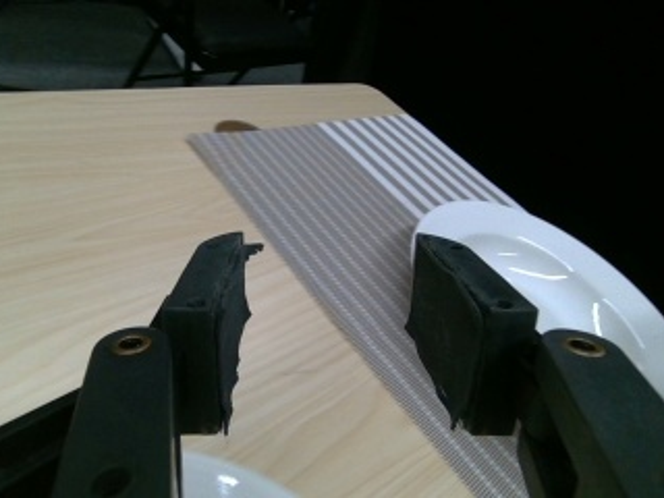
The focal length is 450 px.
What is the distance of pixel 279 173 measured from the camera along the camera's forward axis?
1.281 feet

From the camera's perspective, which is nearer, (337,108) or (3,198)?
(3,198)

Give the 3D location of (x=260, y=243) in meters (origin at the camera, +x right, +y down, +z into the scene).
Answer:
(-0.051, -0.004, 0.318)

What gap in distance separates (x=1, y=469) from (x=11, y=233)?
248 millimetres

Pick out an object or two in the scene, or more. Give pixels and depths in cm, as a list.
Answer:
- plate (557,281): 39.5 cm
- mat (351,218): 38.1 cm

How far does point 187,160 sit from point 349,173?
5.94 inches

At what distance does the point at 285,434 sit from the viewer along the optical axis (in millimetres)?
231

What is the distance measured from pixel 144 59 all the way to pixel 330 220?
112.0 centimetres

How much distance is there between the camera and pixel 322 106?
508mm

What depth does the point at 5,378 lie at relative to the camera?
0.651ft

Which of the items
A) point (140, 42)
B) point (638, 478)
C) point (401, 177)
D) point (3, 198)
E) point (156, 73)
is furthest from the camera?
point (140, 42)

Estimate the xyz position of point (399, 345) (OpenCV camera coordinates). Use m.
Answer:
(0.044, 0.063, 0.302)

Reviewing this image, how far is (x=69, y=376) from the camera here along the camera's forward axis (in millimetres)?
209

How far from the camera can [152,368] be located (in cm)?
6.4

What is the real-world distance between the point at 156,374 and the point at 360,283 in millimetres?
270

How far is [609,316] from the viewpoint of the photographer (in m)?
0.374

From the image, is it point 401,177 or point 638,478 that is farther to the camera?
point 401,177

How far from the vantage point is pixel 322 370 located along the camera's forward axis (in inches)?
10.50
